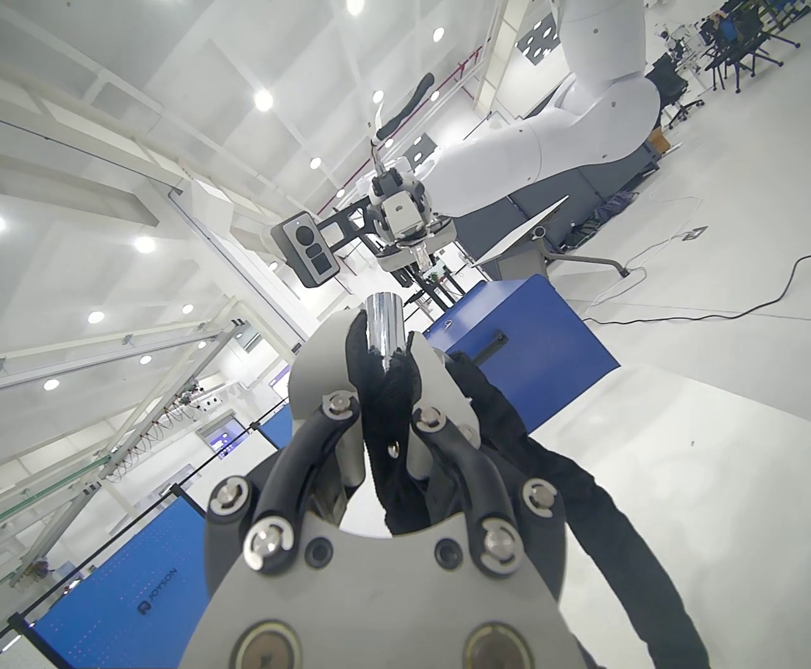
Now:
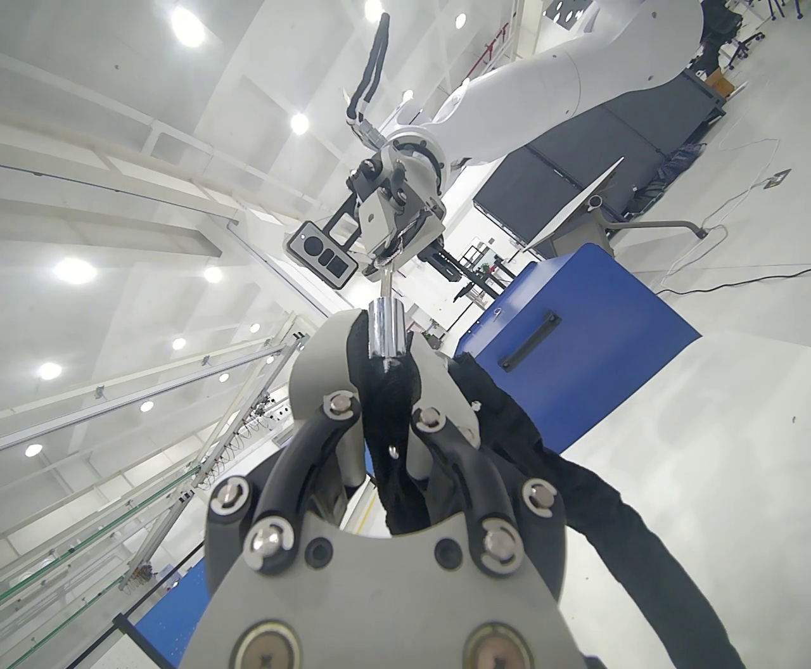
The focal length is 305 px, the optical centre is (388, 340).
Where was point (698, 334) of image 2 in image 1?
[617, 364]
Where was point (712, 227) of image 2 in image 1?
[634, 268]
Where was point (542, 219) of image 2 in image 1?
[490, 239]
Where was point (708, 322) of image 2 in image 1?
[623, 352]
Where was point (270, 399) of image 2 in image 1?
[198, 387]
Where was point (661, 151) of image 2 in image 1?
[599, 193]
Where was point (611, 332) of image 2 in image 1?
[547, 355]
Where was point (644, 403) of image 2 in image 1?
[570, 420]
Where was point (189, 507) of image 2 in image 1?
[94, 500]
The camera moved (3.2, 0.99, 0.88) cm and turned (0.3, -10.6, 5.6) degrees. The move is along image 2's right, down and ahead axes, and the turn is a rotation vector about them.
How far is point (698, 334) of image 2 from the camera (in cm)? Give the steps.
Match in image 1: (617, 364)
Lens distortion: too large to triangulate
Depth by eye ≈ 49.8 cm
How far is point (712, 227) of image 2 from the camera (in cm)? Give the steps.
Match in image 1: (634, 268)
Lens distortion: too large to triangulate
Depth by eye ≈ 179.6 cm
